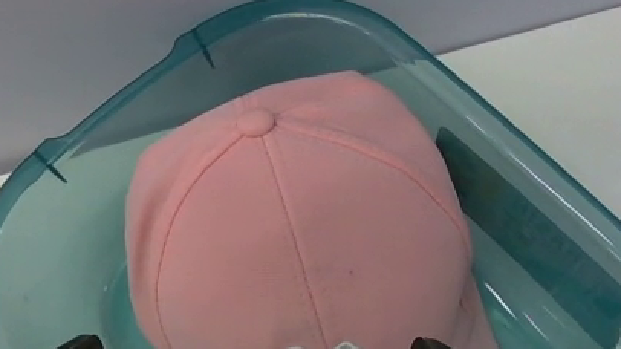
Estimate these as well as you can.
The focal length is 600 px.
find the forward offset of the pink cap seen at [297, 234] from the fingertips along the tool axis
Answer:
about 7.6 cm
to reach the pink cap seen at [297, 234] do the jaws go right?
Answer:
yes
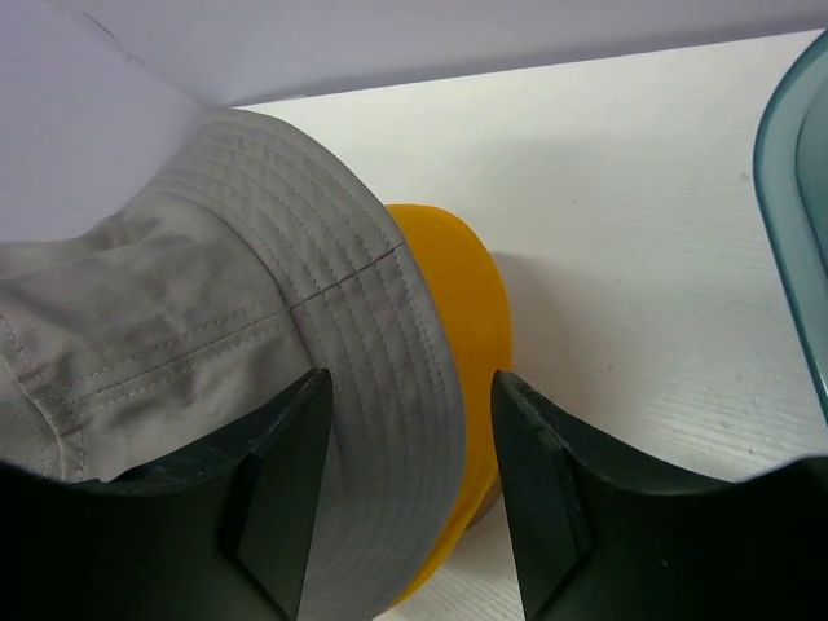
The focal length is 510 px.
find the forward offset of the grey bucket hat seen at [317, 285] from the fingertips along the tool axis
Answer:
about 2.6 cm
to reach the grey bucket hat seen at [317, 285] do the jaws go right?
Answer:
no
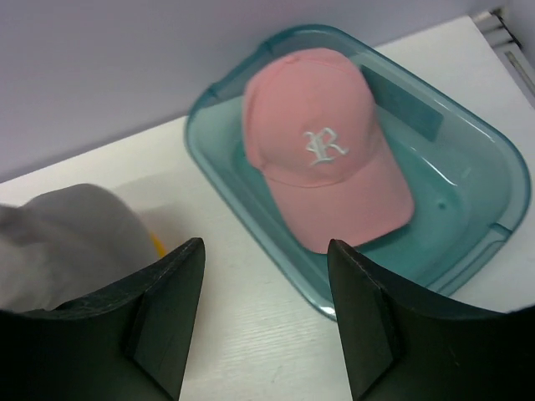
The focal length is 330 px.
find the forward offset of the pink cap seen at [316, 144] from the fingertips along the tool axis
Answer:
about 19.5 cm
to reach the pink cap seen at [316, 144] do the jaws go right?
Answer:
yes
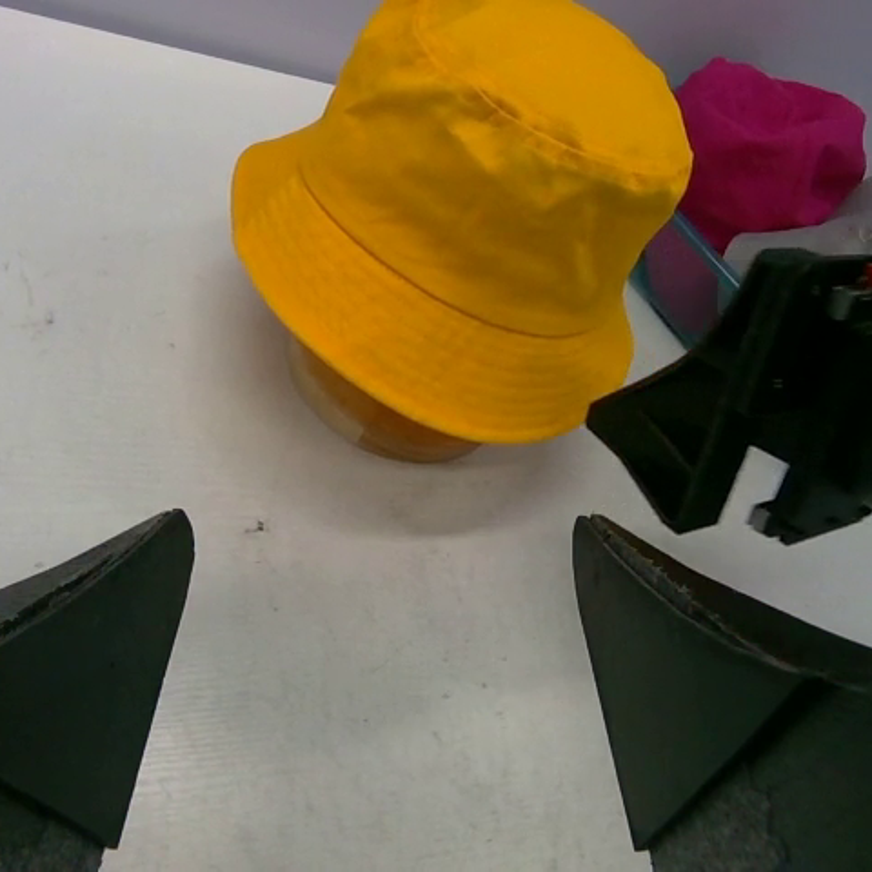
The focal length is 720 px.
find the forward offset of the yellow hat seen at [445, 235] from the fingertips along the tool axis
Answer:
about 17.4 cm
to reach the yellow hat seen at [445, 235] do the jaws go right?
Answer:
yes
